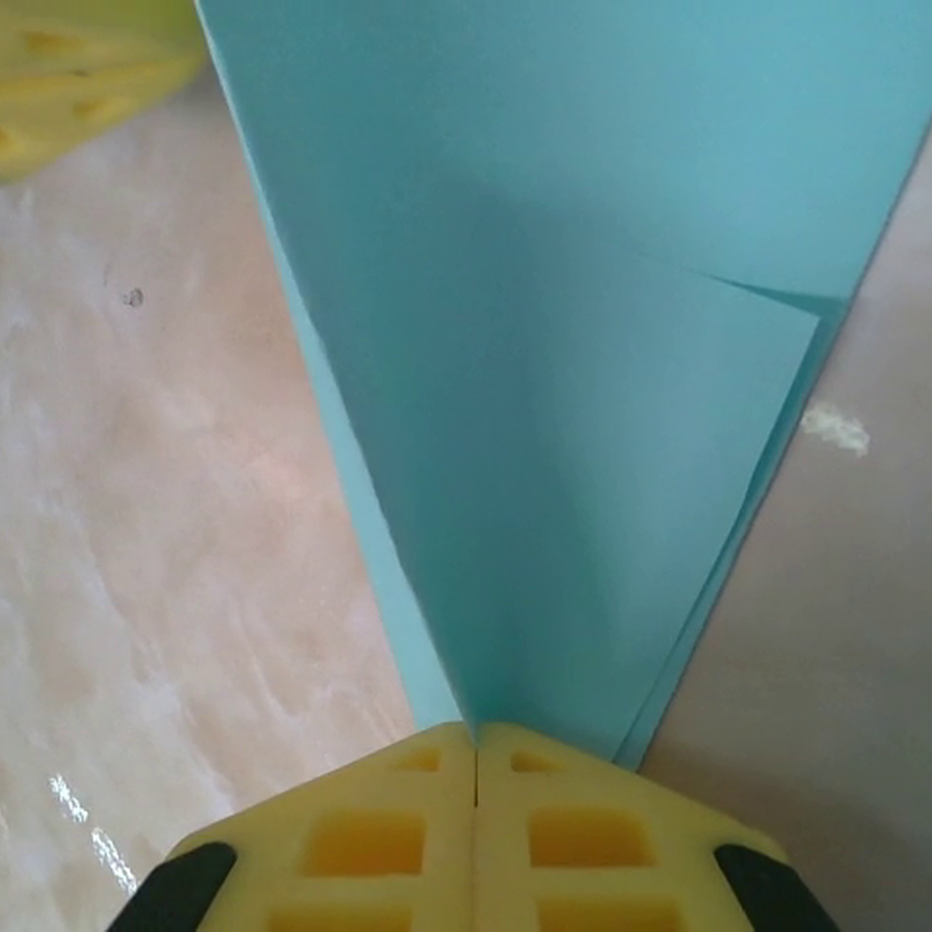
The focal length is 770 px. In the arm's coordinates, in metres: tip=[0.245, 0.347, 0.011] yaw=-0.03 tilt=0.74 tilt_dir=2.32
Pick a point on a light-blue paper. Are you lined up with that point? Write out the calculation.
Light-blue paper: pixel (577, 228)
Going straight down, the gripper lands at: (497, 754)
Gap right in the image ≈ 0.013 m
Gap up in the image ≈ 0.064 m
Image right, in the arm's axes = (cos(yaw), sin(yaw)) = (cos(-0.03), sin(-0.03)) = (1.000, -0.030)
Image up, in the arm's axes = (-sin(yaw), cos(yaw)) = (0.030, 1.000)
Move = gap right × image right + gap up × image up = 0.013 × (1.000, -0.030) + 0.064 × (0.030, 1.000) = (0.015, 0.064) m
Goal = tip + move = (0.245, 0.347) + (0.015, 0.064) = (0.260, 0.411) m
Length of the move = √(0.015² + 0.064²) = 0.066 m
Lined up (within 0.02 m)? 0.066 ≥ 0.02, so no
